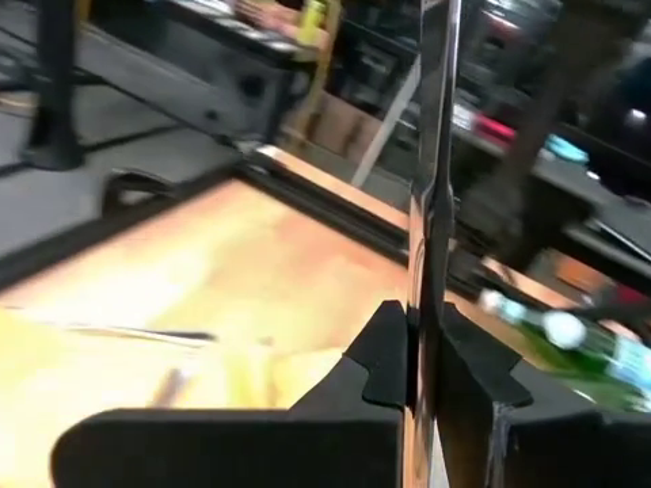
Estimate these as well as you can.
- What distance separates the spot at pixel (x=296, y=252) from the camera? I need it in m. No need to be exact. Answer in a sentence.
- Measured from the camera, the spot at pixel (x=296, y=252) is 0.57 m away.
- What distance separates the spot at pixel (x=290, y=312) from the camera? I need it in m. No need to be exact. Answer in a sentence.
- Measured from the camera, the spot at pixel (x=290, y=312) is 0.48 m away.
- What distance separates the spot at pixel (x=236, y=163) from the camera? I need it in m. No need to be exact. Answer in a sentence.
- Measured from the camera, the spot at pixel (x=236, y=163) is 0.69 m away.
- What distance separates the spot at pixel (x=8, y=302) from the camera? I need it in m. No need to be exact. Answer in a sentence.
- Measured from the camera, the spot at pixel (x=8, y=302) is 0.37 m away.
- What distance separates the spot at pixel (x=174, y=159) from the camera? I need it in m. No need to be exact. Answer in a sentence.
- Measured from the camera, the spot at pixel (x=174, y=159) is 2.47 m away.
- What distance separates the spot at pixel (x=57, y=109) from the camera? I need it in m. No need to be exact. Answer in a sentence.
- Measured from the camera, the spot at pixel (x=57, y=109) is 1.96 m away.
